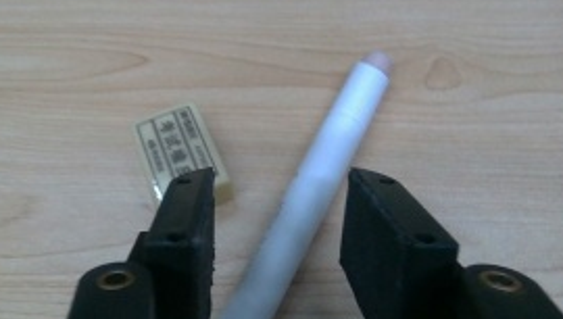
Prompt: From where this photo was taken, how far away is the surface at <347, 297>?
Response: It's roughly 122 mm from the lens.

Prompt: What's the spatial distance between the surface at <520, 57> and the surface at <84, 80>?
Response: Approximately 154 mm.

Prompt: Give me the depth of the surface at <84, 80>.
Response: It's 163 mm away.

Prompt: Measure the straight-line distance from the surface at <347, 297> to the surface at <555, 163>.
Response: It comes to 76 mm.

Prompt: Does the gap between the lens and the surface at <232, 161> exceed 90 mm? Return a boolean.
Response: True

